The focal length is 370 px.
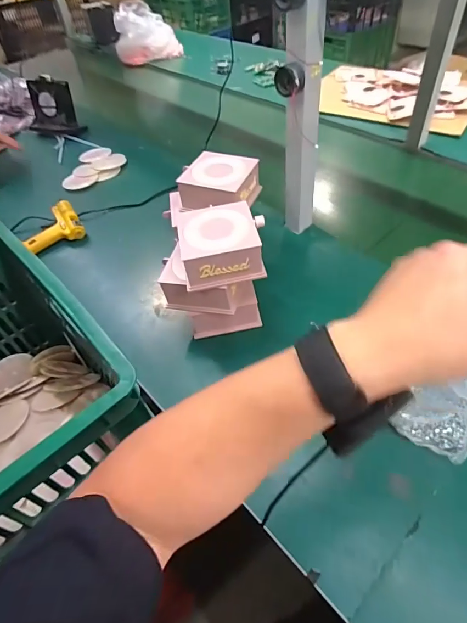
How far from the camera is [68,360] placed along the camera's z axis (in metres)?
0.781

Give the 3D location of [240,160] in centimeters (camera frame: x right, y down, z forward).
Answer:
(1.2, -25.0, 60.6)

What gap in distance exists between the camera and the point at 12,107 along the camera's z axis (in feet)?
3.890

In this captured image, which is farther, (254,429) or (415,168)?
(415,168)

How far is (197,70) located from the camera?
150.2 cm

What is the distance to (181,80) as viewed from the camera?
1.588 meters

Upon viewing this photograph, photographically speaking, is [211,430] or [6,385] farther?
[6,385]

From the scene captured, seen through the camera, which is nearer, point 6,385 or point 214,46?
point 6,385

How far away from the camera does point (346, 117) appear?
1034 millimetres

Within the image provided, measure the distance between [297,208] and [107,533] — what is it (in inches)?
23.12

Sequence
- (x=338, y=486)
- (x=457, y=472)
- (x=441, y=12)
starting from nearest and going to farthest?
(x=457, y=472), (x=338, y=486), (x=441, y=12)

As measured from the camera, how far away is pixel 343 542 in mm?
507

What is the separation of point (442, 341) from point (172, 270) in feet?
1.293

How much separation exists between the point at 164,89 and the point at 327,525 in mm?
1729

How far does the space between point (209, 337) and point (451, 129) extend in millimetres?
841

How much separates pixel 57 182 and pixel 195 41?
913mm

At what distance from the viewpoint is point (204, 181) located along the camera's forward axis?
57.5 centimetres

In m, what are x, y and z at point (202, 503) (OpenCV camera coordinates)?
(-0.021, 0.135, 0.270)

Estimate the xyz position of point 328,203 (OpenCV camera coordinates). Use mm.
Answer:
(195, -221, 748)

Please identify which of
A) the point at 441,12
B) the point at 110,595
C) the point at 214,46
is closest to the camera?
the point at 110,595

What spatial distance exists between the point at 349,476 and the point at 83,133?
3.708 ft

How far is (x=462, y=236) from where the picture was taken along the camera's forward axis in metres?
0.668

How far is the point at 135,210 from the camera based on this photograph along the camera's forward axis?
865 millimetres
